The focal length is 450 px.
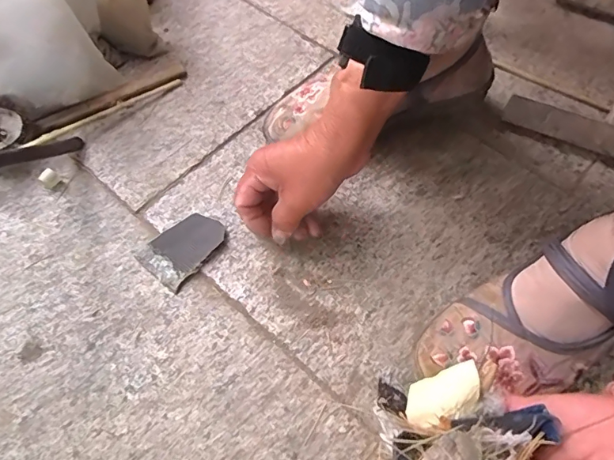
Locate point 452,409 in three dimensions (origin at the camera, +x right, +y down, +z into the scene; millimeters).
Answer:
(76, 93, 232)

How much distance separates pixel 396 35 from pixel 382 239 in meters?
0.189

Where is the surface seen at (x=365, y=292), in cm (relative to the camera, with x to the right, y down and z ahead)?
(5.1, 5.5, 38.9)

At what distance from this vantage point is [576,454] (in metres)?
0.223

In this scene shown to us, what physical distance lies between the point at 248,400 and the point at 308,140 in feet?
0.673

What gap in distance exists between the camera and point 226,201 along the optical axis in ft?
1.426

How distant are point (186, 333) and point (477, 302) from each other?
23.5 centimetres

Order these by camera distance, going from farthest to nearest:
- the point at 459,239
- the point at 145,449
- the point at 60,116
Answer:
the point at 60,116 → the point at 459,239 → the point at 145,449

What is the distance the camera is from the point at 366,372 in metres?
0.356

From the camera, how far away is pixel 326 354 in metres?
0.363

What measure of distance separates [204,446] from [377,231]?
23.1 cm

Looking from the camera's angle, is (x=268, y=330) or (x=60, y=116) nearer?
(x=268, y=330)

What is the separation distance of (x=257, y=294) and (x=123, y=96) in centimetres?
27.8

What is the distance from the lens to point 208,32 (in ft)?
1.821

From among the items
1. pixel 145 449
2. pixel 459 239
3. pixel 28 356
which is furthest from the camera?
pixel 459 239

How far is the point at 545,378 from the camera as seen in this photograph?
1.056 ft

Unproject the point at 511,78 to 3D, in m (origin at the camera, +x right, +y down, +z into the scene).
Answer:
(0.239, -0.177, 0.520)

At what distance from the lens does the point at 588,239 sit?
31.2cm

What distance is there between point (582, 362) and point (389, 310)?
0.144 meters

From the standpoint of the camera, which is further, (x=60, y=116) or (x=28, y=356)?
(x=60, y=116)

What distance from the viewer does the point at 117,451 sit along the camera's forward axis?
32.5 centimetres

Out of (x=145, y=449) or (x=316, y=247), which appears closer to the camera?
(x=145, y=449)

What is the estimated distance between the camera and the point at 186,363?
0.359m
